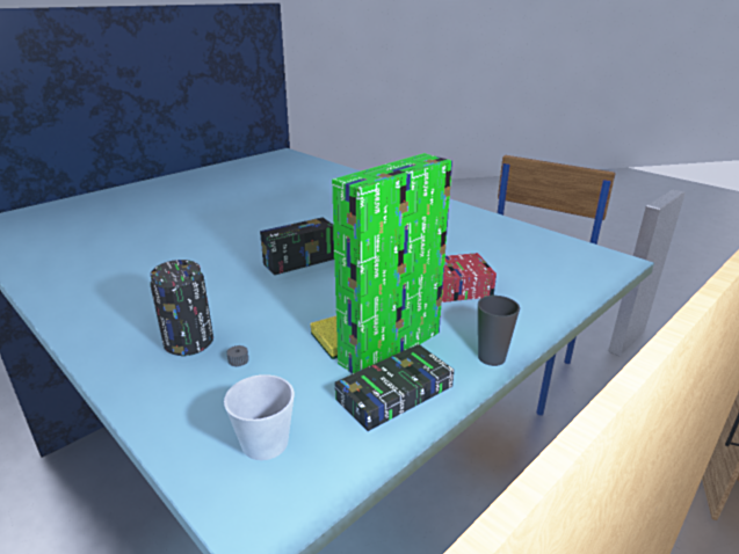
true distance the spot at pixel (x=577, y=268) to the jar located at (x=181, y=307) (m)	0.9
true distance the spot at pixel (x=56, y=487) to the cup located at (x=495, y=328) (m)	1.6
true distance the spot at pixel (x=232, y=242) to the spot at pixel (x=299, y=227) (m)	0.2
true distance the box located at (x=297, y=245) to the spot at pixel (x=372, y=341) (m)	0.4
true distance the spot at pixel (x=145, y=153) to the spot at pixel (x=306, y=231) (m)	0.9
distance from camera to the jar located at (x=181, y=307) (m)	0.9
